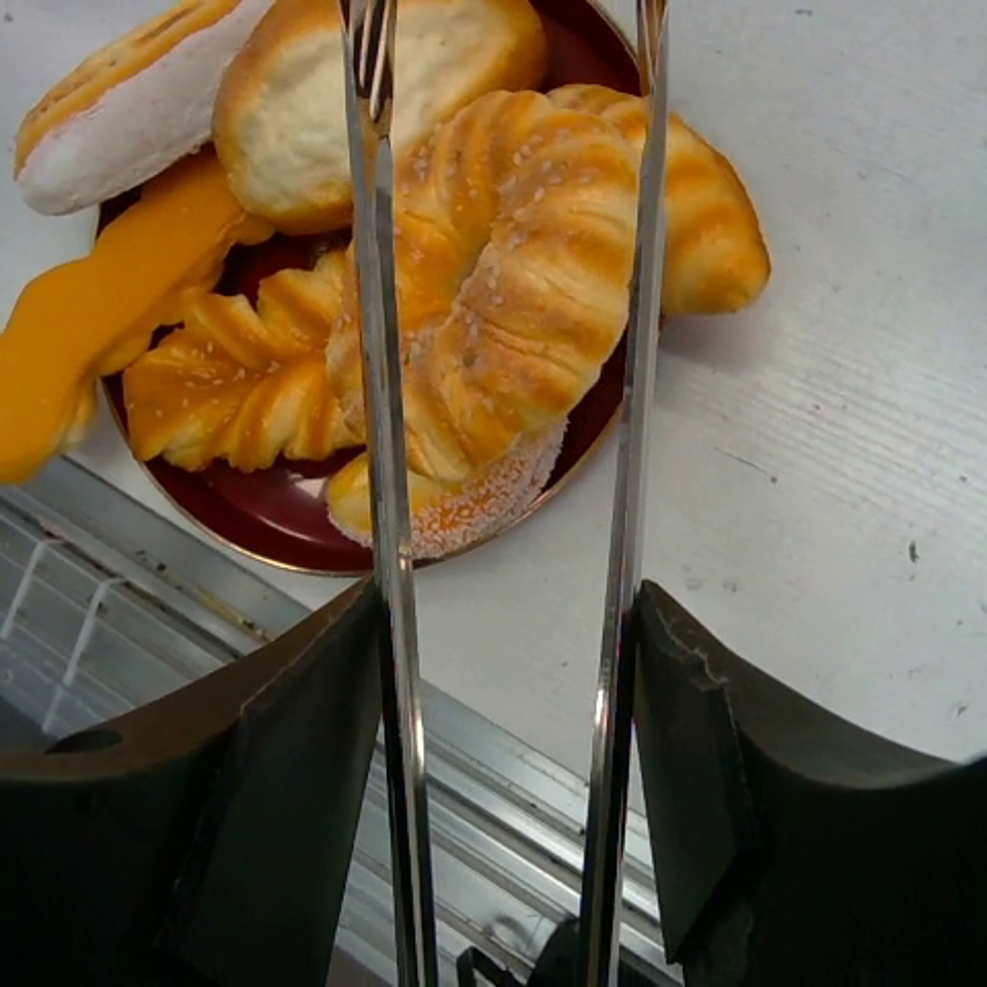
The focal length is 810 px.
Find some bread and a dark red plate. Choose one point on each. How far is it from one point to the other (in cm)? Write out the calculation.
Bread: pixel (134, 107), depth: about 34.6 cm
Dark red plate: pixel (266, 513), depth: about 40.1 cm
Difference in the image plane: about 18.1 cm
Depth difference = 40.1 - 34.6 = 5.5 cm
Total distance = sqrt(difference in the image plane^2 + depth difference^2) = sqrt(18.1^2 + 5.5^2) = 18.9 cm
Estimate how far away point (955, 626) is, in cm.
31.8
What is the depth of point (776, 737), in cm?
7.8
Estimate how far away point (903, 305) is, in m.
0.327
